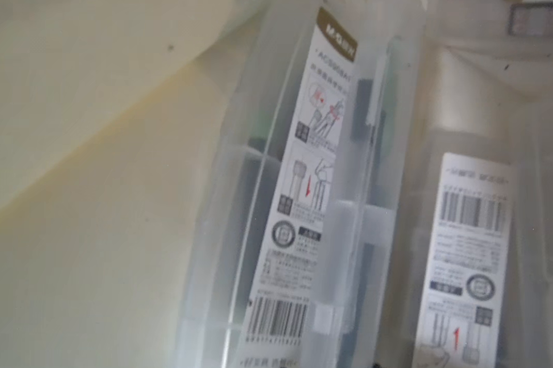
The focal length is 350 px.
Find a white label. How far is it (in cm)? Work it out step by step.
Position in the image: (469, 300)
Endpoints: (418, 318), (499, 325)
Size in the image = √((499 − 418)² + (325 − 318)²) = 81 px
Actual size ≈ 2.8 cm
Distance = focal length × actual size / size in the image = 350 × 2.8 / 81 = 12.1 cm
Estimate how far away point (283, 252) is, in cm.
11.4
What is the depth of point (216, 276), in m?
0.109
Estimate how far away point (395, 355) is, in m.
0.123
